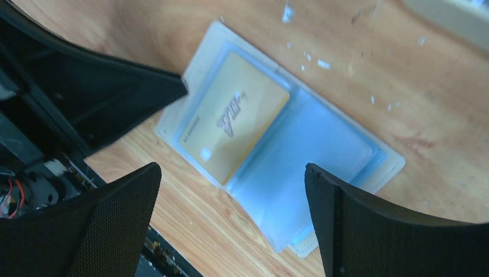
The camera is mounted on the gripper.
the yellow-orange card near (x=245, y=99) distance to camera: 174mm
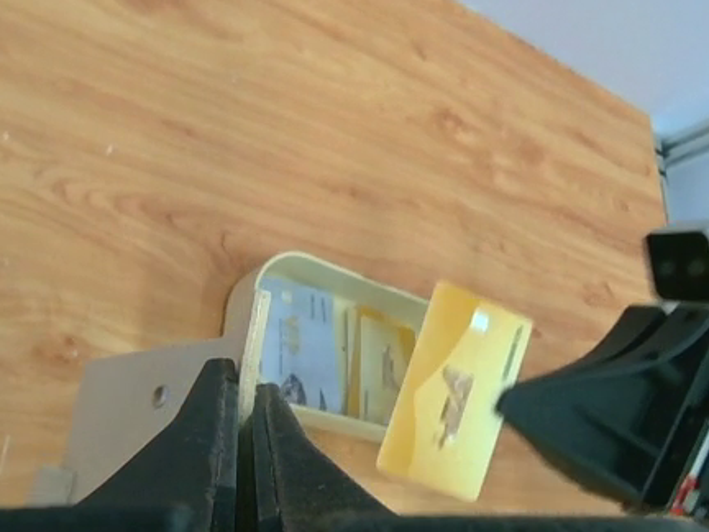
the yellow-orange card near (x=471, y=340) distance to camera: 315mm
